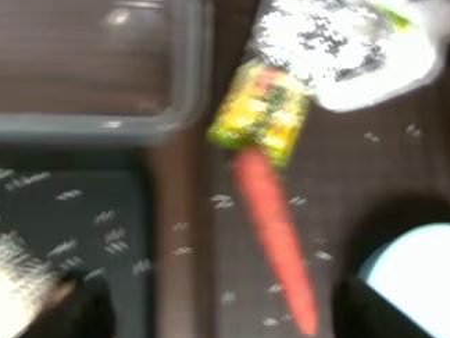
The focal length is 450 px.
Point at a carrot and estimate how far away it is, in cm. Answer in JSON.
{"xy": [261, 188], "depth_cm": 30.5}
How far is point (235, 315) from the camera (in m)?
0.310
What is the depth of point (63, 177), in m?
0.315
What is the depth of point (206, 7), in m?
0.355
